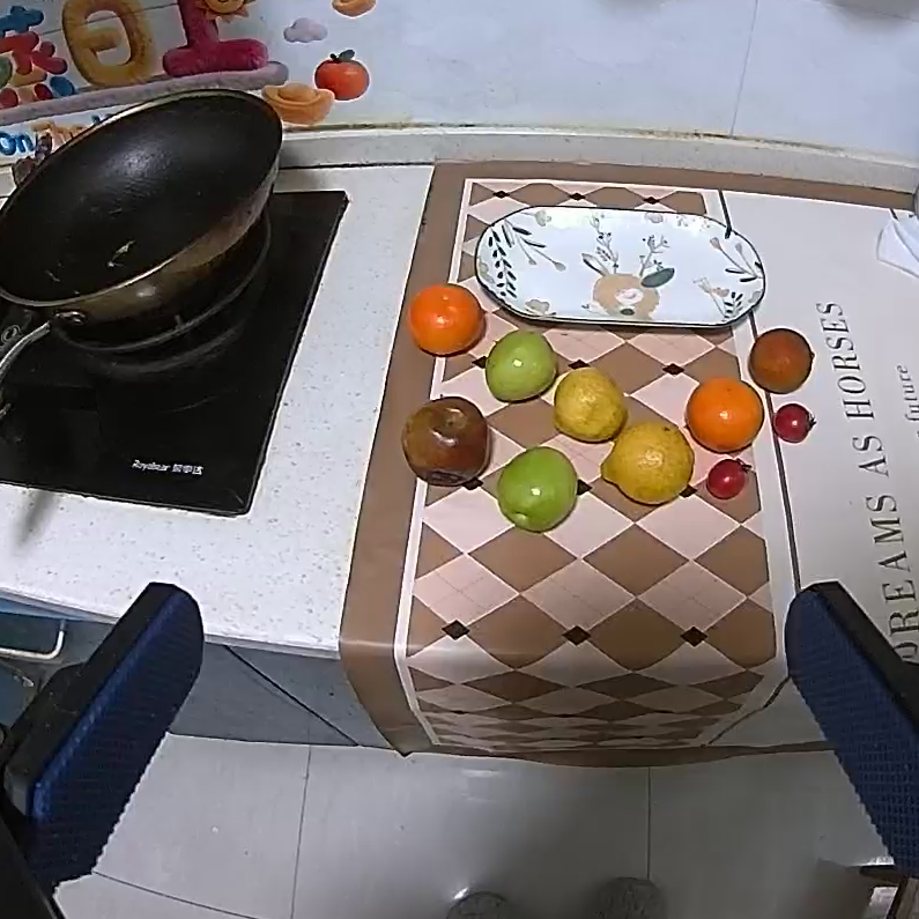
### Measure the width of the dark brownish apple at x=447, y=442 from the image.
~68 millimetres

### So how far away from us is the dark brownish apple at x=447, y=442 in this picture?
~519 millimetres

